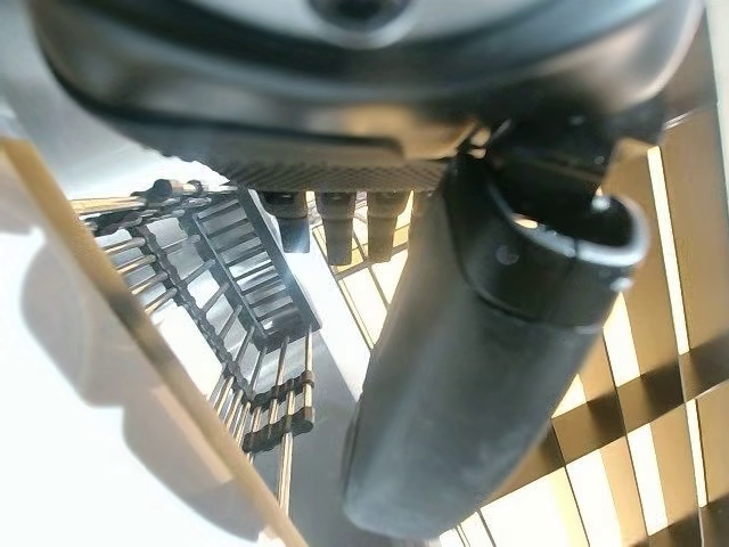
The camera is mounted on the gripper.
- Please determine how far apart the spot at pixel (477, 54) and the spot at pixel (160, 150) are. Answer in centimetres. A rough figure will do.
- I'd say 6 centimetres.
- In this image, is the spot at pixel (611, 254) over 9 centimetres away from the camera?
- No
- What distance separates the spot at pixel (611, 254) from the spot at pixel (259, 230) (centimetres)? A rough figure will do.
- Looks like 43 centimetres.
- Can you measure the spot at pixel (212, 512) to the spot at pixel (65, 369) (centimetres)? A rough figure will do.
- Around 6 centimetres, point to point.
